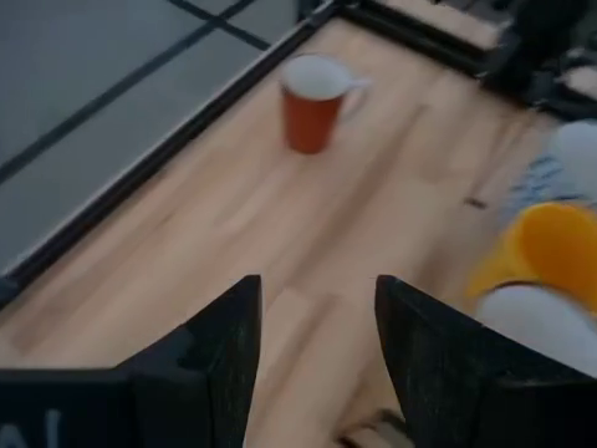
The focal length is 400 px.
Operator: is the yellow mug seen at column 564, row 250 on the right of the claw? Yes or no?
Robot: yes
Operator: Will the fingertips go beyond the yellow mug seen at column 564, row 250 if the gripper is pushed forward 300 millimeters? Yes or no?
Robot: yes
